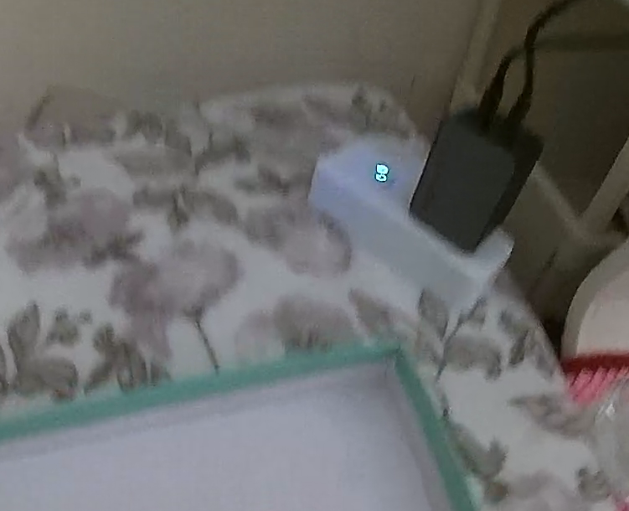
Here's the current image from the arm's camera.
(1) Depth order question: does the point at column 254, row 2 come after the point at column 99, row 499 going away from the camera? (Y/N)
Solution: Y
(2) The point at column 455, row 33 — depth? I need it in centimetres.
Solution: 44.3 cm
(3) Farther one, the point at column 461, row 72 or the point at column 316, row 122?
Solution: the point at column 461, row 72
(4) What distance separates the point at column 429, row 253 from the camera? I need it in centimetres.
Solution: 26.8 cm
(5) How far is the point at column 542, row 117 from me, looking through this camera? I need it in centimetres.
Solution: 47.0 cm
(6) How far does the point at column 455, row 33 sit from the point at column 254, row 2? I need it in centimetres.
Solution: 18.4 cm
